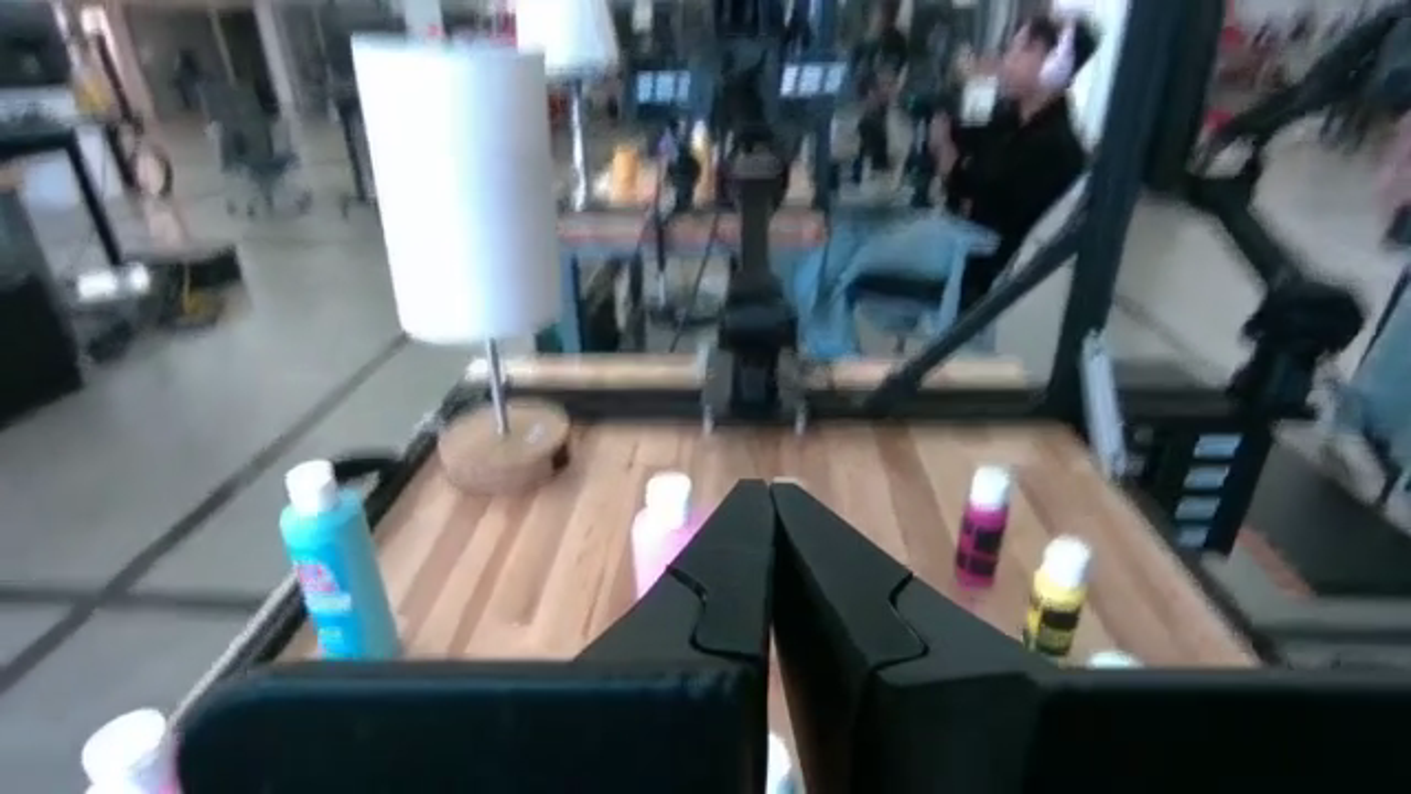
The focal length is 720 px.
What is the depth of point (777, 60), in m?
0.561
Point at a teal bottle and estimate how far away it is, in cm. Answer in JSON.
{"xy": [325, 532], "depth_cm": 45.8}
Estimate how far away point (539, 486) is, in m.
0.735
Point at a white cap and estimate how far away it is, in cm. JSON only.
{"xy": [311, 484], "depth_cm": 45.6}
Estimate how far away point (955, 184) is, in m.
2.001
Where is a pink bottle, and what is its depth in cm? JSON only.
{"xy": [986, 506], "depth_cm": 54.8}
